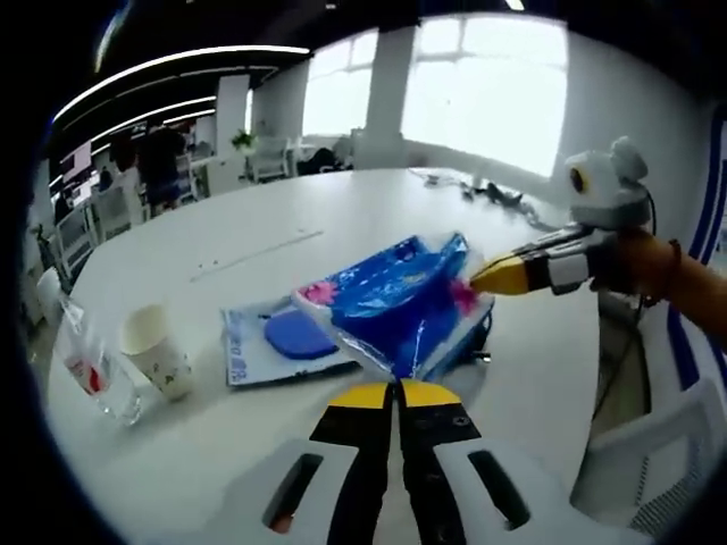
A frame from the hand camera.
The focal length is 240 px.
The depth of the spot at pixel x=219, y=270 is 34 cm.
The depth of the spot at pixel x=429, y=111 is 214 cm.
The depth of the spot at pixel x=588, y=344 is 28 cm.
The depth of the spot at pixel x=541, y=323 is 32 cm.
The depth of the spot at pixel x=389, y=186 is 91 cm.
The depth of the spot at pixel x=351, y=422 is 7 cm.
